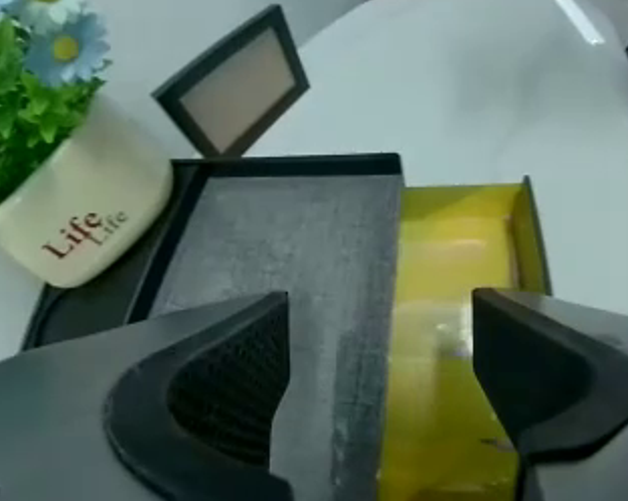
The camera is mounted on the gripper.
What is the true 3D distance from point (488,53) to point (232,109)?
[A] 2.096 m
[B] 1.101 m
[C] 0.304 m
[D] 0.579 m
[C] 0.304 m
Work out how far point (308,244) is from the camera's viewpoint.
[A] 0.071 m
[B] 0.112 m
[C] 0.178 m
[C] 0.178 m
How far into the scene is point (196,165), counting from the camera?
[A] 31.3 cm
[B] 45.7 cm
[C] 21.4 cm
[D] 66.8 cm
[C] 21.4 cm
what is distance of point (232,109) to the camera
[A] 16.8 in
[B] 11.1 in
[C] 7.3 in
[B] 11.1 in
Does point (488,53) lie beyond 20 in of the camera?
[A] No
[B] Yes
[A] No
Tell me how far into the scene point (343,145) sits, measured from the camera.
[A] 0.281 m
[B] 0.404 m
[A] 0.281 m
